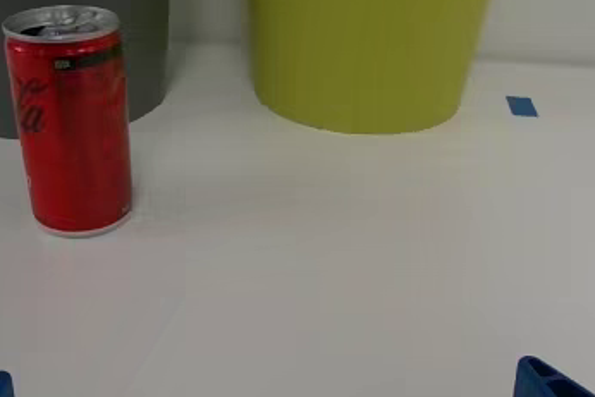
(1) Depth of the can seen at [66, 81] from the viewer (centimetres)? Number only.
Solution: 29.8
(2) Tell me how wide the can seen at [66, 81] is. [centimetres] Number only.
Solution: 5.0
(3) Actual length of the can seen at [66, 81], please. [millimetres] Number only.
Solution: 112
